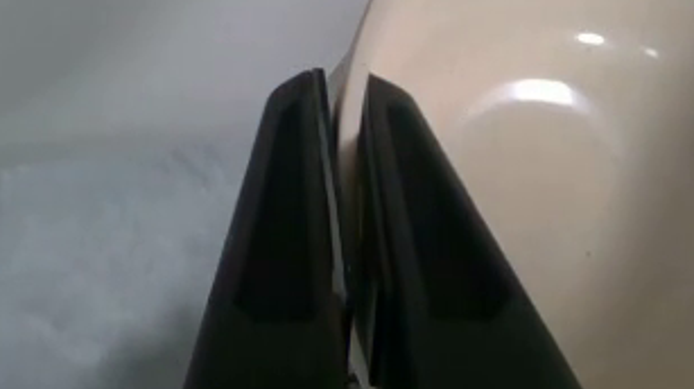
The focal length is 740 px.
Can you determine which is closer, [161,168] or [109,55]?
[109,55]

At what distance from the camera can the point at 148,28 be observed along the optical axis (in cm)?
39.0

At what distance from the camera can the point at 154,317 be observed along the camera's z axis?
2.450 ft

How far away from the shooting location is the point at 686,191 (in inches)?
7.07

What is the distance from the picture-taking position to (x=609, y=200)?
0.596ft

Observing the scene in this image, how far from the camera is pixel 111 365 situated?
28.60 inches

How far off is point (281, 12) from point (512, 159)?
0.900 ft

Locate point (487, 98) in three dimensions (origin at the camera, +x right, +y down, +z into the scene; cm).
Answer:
(3.1, -2.2, 16.8)

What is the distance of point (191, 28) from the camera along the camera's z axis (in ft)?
1.33

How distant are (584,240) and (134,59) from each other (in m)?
0.32

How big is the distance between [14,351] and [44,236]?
0.371 feet

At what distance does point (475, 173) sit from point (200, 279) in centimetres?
63.3

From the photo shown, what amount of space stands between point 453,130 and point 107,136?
471mm

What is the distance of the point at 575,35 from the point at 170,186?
65.2 cm

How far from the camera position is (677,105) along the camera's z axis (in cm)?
17.6

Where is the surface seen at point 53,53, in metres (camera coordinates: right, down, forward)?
(-0.162, -0.078, 0.388)

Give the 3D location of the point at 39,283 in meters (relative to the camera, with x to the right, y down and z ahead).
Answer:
(-0.305, 0.088, 0.715)

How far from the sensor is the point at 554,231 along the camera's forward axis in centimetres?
17.9

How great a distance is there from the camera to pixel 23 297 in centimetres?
70.8
